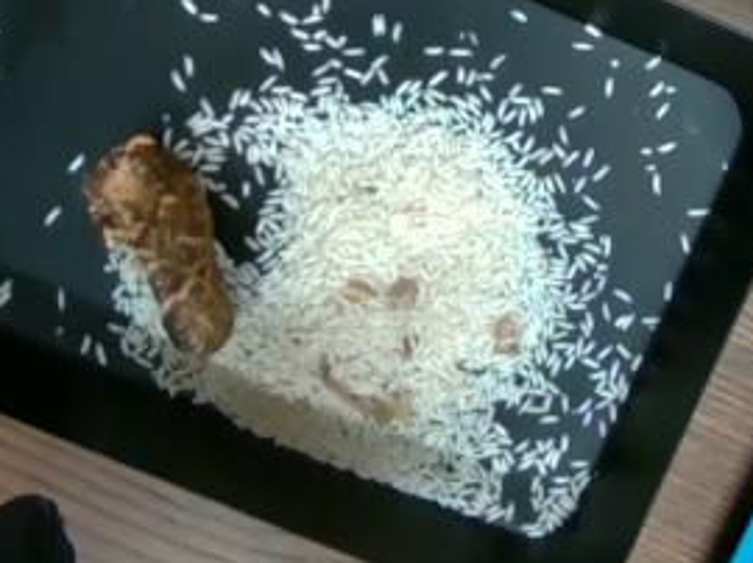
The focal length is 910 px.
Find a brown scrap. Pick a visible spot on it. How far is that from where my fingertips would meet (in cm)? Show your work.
Where the fingertips would meet: at (497, 548), depth: about 9.5 cm
Brown scrap: at (143, 188), depth: about 26.9 cm
Ahead = object depth - fingertip depth = 26.9 - 9.5 = 17.4 cm
Right of the fingertips: about -10.7 cm
Down from the fingertips: about -4.6 cm
Total distance = sqrt(ahead^2 + right^2 + down^2) = sqrt(17.4^2 + (-10.7)^2 + (-4.6)^2) = 20.9 cm
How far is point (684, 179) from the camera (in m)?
0.298
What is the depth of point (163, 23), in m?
0.287
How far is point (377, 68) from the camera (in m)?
0.290
